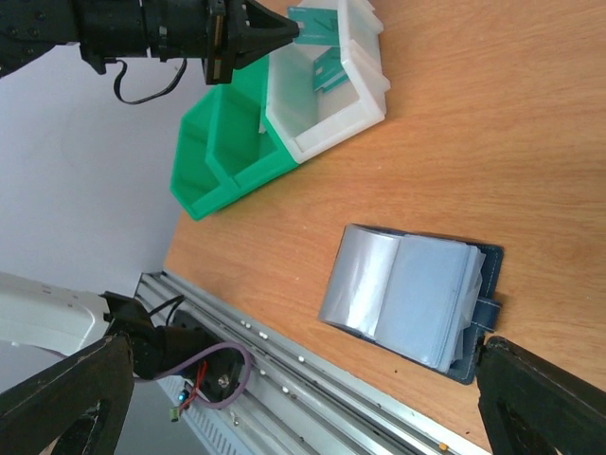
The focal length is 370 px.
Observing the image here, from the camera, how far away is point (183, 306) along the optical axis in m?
0.601

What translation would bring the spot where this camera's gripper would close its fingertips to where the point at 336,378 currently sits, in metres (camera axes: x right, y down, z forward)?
(0.034, 0.112, 0.257)

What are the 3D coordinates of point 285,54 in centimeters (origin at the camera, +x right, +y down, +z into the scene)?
(-1.9, -21.5, 46.9)

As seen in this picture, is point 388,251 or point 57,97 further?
point 57,97

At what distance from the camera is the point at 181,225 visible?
0.702 metres

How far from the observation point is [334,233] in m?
0.404

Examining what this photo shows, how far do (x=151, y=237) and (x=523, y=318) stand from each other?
693mm

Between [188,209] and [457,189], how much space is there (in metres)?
0.412

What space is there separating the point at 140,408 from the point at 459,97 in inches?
25.58

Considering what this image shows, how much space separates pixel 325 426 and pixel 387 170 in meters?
0.253

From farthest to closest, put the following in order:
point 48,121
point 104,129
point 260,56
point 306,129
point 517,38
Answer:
point 104,129, point 48,121, point 306,129, point 260,56, point 517,38

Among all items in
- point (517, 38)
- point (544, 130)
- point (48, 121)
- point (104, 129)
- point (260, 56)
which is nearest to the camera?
point (544, 130)

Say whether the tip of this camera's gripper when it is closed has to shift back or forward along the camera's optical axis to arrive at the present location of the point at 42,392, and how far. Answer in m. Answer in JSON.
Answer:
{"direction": "back", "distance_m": 0.030}

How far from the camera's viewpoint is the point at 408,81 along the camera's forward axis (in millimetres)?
387

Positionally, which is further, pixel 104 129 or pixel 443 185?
pixel 104 129

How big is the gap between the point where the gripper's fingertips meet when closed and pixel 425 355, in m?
0.215

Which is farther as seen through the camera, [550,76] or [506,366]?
[550,76]

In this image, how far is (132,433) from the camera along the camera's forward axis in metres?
0.610

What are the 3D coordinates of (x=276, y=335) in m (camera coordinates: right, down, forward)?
(-0.028, 0.128, 0.430)

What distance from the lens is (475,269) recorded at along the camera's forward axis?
10.52 inches

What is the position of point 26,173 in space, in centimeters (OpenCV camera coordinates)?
(-46.3, -8.6, 62.1)

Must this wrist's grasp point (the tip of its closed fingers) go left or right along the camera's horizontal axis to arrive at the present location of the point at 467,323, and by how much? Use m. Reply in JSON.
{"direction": "right", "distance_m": 0.119}

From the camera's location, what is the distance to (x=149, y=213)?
2.483 feet

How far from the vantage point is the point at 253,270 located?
494 mm

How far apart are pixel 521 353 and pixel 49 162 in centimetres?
75.2

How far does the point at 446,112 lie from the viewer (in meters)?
0.342

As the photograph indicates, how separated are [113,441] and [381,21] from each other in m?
0.473
